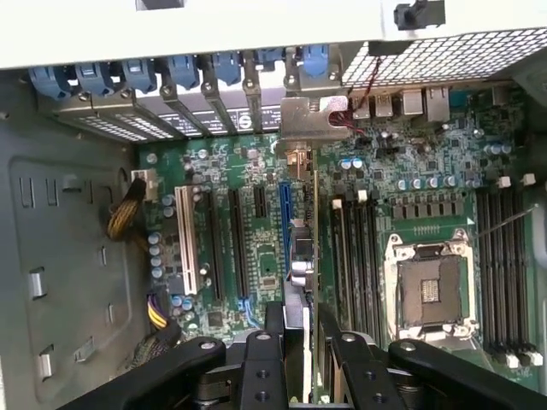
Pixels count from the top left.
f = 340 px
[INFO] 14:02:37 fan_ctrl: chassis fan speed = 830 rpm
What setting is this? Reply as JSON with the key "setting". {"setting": "inside an open computer case"}
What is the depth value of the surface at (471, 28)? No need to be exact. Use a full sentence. The distance between the lens and the surface at (471, 28) is 125 mm.
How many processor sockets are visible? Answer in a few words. Just one
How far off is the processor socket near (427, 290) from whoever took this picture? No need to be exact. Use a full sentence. The z-distance from the camera to the processor socket near (427, 290) is 281 mm.
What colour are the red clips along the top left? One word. Blue
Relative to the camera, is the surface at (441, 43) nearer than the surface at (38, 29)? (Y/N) N
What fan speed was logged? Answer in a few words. 830 rpm
